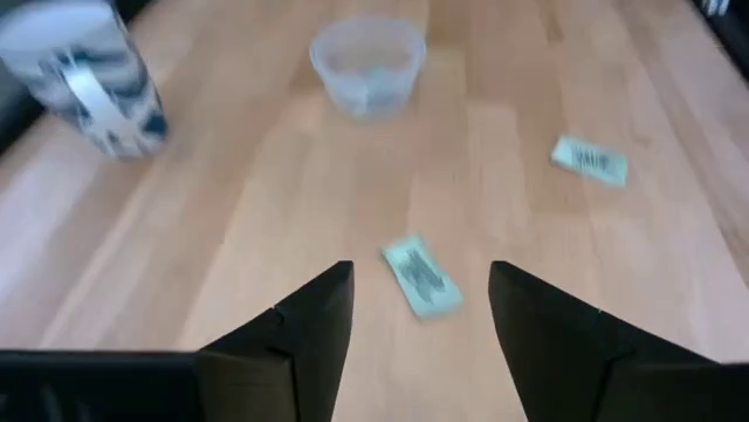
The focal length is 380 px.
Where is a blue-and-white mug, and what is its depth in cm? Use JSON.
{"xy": [68, 52], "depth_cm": 26.0}
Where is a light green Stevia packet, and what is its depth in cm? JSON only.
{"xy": [578, 156], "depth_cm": 33.0}
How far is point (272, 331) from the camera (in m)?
0.066
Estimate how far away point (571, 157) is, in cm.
32.9
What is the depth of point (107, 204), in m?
0.313
